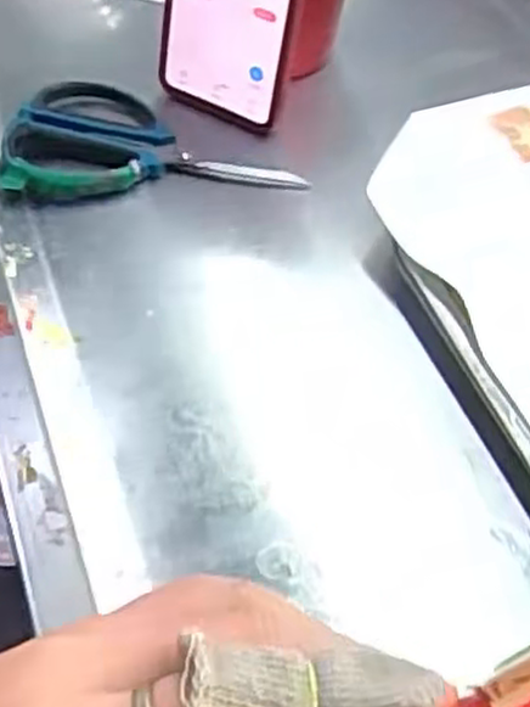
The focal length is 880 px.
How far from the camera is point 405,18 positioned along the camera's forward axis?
75.3 centimetres

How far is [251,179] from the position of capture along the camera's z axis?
0.496m

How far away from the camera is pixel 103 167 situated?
1.616ft

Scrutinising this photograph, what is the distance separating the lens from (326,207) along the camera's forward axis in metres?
0.470

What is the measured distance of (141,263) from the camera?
460 mm

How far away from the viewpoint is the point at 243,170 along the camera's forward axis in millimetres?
498

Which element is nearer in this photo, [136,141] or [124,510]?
[124,510]

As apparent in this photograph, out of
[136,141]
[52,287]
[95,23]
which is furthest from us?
[95,23]

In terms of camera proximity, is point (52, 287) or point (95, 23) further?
point (95, 23)

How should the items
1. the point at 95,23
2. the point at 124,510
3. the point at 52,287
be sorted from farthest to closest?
the point at 95,23 → the point at 52,287 → the point at 124,510

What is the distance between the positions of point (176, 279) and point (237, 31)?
151mm

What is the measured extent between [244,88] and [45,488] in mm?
257

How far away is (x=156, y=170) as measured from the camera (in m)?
0.491

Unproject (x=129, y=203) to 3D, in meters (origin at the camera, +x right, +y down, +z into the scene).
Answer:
(-0.074, -0.082, 0.484)

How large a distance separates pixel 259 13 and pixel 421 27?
32.4 cm

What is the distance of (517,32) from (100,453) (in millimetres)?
510

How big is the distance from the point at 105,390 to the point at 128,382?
0.011 metres

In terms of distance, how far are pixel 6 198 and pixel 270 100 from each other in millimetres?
158

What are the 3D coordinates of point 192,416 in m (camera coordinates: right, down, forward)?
(-0.032, 0.027, 0.405)

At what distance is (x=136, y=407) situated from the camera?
0.409 metres

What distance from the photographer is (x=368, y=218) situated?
0.451m

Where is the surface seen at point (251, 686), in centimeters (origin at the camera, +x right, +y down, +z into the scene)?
(-0.3, 7.0, 20.0)
